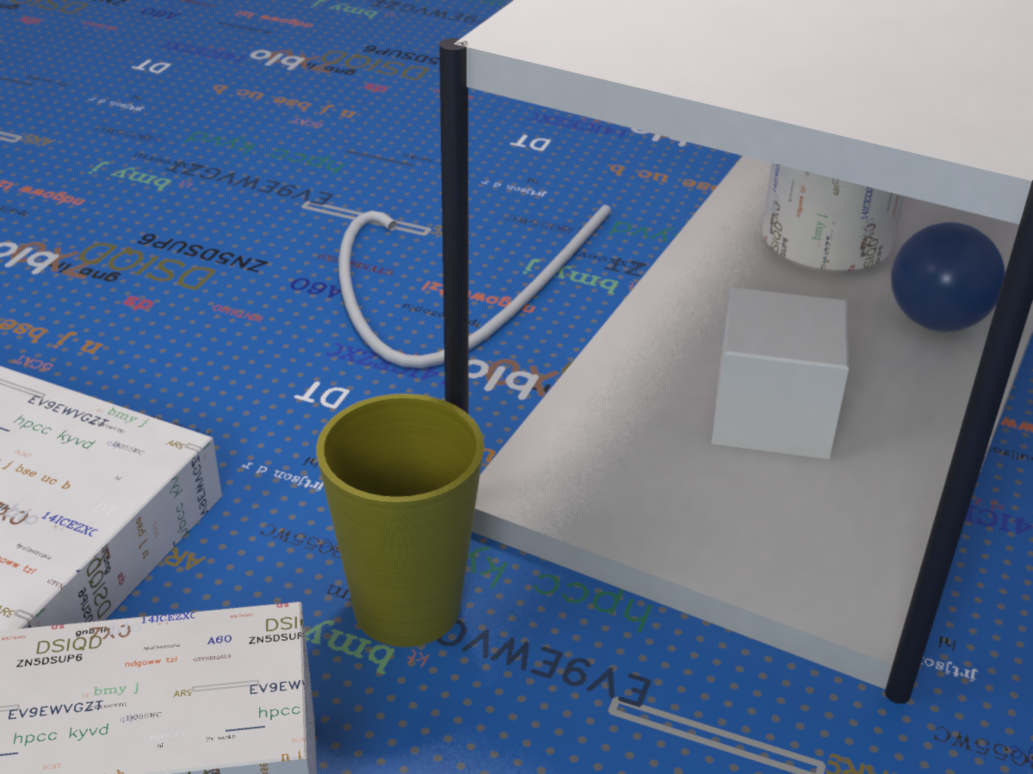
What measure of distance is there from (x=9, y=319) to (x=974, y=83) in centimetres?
53.7

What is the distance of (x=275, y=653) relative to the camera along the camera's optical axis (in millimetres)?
482

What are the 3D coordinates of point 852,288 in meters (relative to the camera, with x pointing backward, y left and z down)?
(-0.776, -0.193, -0.057)

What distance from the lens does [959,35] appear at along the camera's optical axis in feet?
1.65

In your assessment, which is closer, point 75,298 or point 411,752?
point 411,752

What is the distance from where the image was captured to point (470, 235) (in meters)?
0.84

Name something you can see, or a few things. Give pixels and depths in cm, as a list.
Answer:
- block [782,373]: 62.8 cm
- ball [948,277]: 70.4 cm

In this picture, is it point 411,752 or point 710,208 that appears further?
point 710,208

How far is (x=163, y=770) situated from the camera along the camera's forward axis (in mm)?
442

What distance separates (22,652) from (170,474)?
0.14m

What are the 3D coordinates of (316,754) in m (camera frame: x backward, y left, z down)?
(-0.532, 0.079, 0.145)

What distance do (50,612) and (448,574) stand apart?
0.16 m

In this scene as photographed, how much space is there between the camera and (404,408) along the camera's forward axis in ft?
1.85

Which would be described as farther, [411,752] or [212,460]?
[212,460]

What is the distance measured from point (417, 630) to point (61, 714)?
158mm

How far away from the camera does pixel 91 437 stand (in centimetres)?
62.3

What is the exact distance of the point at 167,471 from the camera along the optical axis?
1.984 feet

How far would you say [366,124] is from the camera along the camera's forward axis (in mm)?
959
